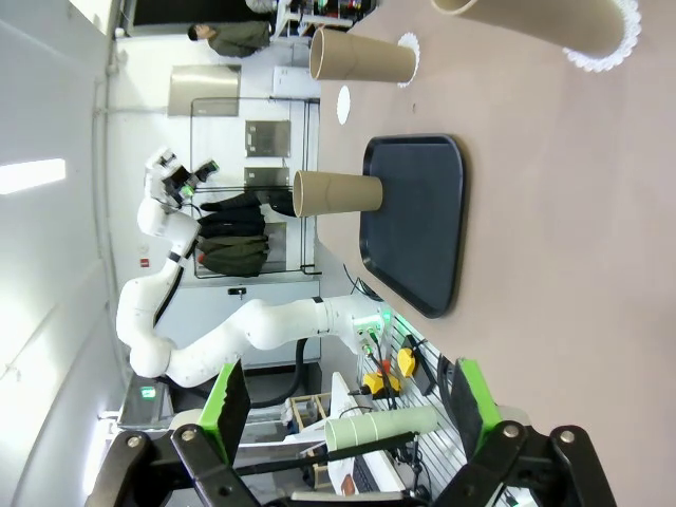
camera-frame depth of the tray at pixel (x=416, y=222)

The distance from the camera to the tray at pixel (x=416, y=222) comes out to 594 mm.

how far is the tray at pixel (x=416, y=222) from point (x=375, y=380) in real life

From point (x=375, y=380) to the tray at pixel (x=416, y=222) it is 552 mm.

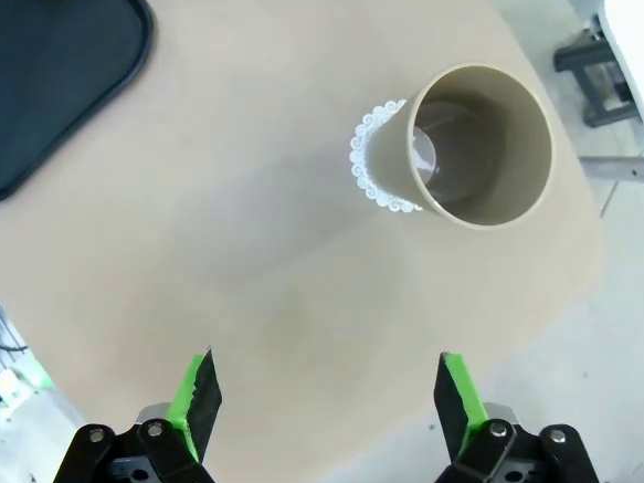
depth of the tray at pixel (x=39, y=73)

The distance from the camera to the tray at pixel (x=39, y=73) comes out to 294 mm.

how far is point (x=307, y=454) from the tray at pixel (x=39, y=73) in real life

From the tray at pixel (x=39, y=73) to point (x=307, y=454) it is 474 mm.

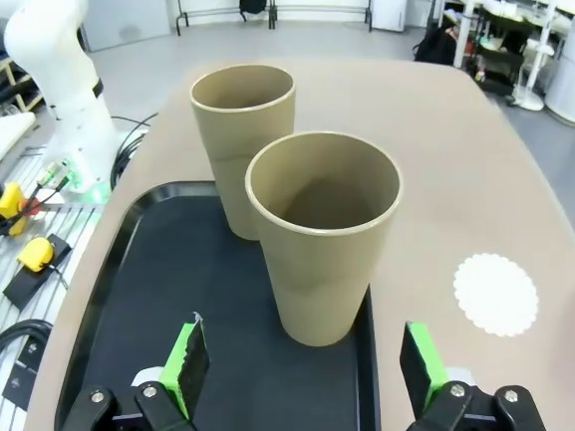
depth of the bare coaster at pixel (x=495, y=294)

The distance from the camera to the bare coaster at pixel (x=495, y=294) comes out to 311 mm.

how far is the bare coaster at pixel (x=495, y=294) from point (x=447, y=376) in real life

From point (x=447, y=376) to the bare coaster at pixel (x=495, y=294) it is 271 mm.

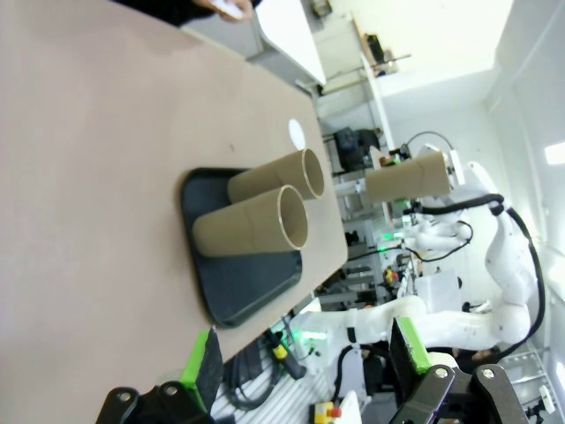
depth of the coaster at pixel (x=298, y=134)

The distance from the camera to the coaster at pixel (x=298, y=134) comes out to 925 mm.

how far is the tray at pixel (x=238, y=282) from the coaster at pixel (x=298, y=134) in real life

From the coaster at pixel (x=298, y=134) to the tray at pixel (x=238, y=282) it is 533 mm.

